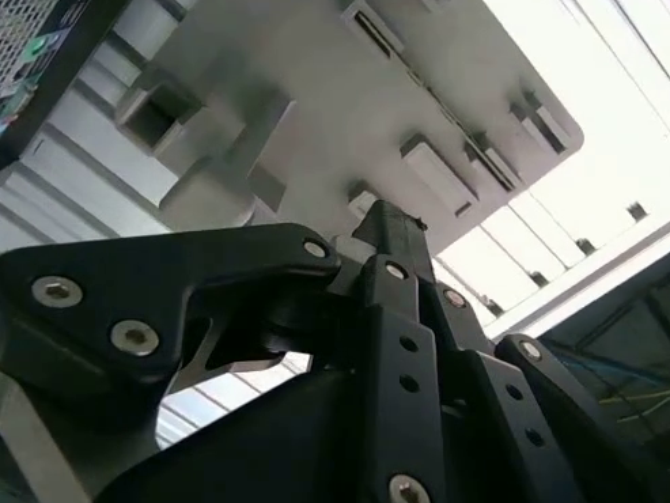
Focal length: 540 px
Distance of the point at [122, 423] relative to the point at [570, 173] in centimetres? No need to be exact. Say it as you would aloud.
Thirty-three centimetres.
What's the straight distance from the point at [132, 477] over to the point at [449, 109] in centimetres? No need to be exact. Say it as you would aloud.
Thirty centimetres.
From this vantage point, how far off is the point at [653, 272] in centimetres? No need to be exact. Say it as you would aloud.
One hundred twenty-three centimetres.
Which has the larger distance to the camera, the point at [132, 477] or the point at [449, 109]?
The point at [449, 109].
